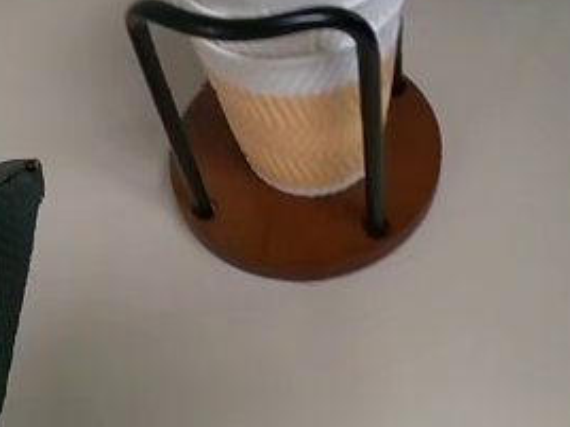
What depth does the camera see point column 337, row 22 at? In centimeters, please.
approximately 20.7 cm
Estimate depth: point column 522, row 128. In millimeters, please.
approximately 325 mm
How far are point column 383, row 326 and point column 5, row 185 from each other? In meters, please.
approximately 0.215 m
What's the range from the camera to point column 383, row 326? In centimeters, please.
approximately 29.1 cm
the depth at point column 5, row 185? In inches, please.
approximately 3.5 in
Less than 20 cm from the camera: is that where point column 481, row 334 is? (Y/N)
N
